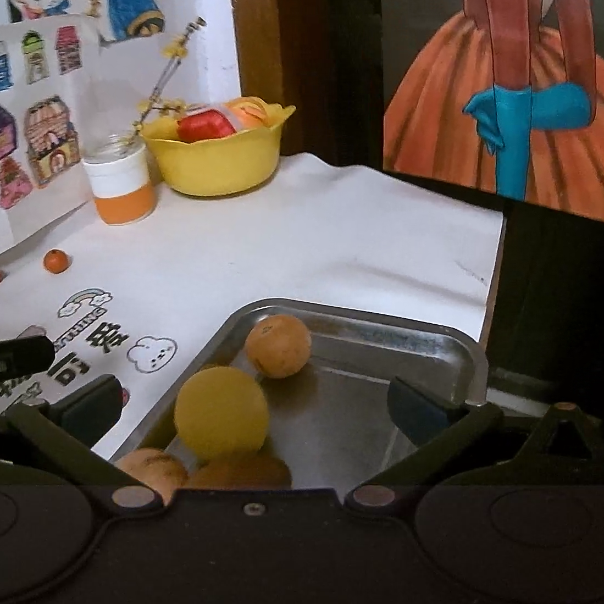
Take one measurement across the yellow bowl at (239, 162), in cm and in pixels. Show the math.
Physical span ≈ 16.1 cm
Edges: (157, 161), (280, 145)
Apparent span = √((280 − 157)² + (161 − 145)²) = 124 px
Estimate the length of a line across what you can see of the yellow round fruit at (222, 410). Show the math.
Physical span ≈ 5.3 cm
Edges: (174, 420), (265, 402)
Apparent span = √((265 − 174)² + (420 − 402)²) = 93 px
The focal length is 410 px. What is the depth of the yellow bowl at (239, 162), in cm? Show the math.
Depth = focal length × physical span ÷ apparent span = 410 × 16.1 ÷ 124 = 53.2 cm
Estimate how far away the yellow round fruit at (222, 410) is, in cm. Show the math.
Depth = focal length × physical span ÷ apparent span = 410 × 5.3 ÷ 93 = 23.4 cm
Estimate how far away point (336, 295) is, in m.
0.36
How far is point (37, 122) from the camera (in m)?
0.41
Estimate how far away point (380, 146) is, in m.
0.78
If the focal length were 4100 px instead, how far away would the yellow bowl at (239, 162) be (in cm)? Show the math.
Depth = focal length × physical span ÷ apparent span = 4100 × 16.1 ÷ 124 = 532.3 cm
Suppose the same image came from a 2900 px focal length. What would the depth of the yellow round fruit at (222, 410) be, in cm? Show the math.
Depth = focal length × physical span ÷ apparent span = 2900 × 5.3 ÷ 93 = 165.3 cm
